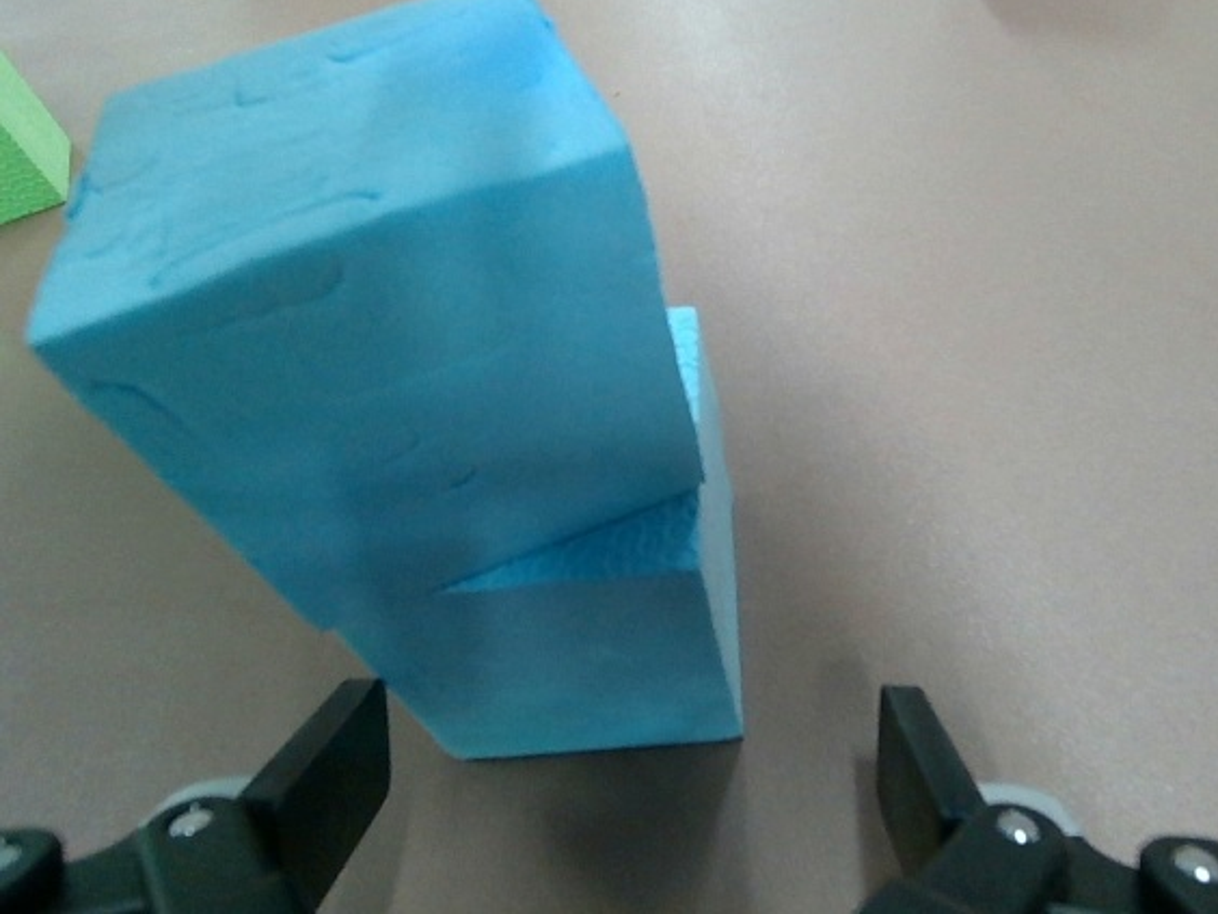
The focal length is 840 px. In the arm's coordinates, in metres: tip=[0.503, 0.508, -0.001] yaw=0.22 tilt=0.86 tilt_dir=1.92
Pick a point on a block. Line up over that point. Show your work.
Block: pixel (353, 288)
Going straight down, the gripper lands at: (641, 703)
Error right in the image ~ -0.010 m
Error up in the image ~ 0.004 m
Image right, in the arm's axes = (cos(yaw), sin(yaw)) = (cos(0.22), sin(0.22)) = (0.976, 0.218)
Image up, in the arm's axes = (-sin(yaw), cos(yaw)) = (-0.218, 0.976)
Move = error right * image right + error up * image up = -0.010 * (0.976, 0.218) + 0.004 * (-0.218, 0.976) = (-0.011, 0.002) m
Target = tip + move = (0.503, 0.508) + (-0.011, 0.002) = (0.492, 0.510) m
Distance to move = sqrt((-0.011)**2 + 0.002**2) = 0.011 m
Already lined up (within 0.02 m)? 0.011 < 0.02, so yes
